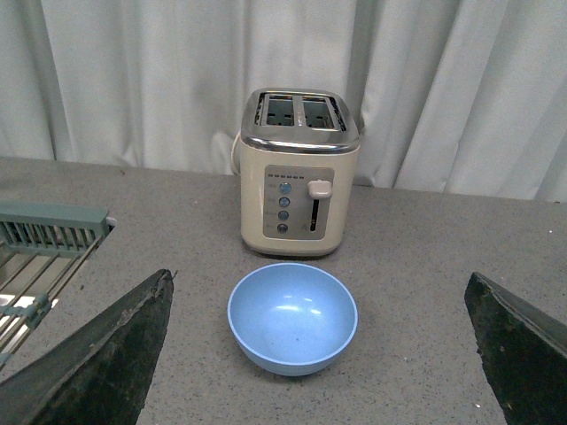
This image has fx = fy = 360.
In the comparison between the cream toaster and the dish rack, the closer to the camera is the cream toaster.
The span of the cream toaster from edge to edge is 146 mm.
